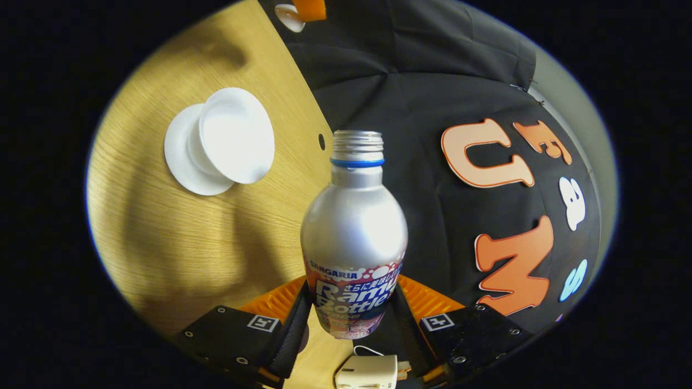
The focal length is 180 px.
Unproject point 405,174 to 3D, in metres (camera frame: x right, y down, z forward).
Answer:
(0.164, -0.062, 0.473)

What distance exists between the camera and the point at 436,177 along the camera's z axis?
17.14 inches

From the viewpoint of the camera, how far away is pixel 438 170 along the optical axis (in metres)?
0.435

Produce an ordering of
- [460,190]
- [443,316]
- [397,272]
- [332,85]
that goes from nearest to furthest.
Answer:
1. [443,316]
2. [397,272]
3. [460,190]
4. [332,85]

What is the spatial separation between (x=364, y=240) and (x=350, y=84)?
64.7cm

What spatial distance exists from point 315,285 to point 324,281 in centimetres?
1.2

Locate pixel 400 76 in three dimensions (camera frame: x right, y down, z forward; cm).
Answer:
(18.6, -46.3, 46.6)

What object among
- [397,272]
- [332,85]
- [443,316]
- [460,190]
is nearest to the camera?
[443,316]

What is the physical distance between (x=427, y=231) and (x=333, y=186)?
0.392 meters

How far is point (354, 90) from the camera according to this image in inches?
20.56

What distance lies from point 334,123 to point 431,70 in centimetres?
42.1

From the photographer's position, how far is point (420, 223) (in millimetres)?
420

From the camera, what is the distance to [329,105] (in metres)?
0.561

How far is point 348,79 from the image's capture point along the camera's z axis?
52.8 cm

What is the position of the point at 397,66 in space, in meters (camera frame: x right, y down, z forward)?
(0.183, -0.525, 0.462)

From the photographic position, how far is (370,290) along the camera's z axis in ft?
0.273

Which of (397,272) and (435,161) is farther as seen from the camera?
(435,161)

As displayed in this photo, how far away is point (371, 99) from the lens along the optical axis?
1.661 feet

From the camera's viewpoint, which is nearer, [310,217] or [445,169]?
[310,217]

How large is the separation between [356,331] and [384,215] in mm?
118

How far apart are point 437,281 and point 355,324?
34.2cm

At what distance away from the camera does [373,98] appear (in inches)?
19.83
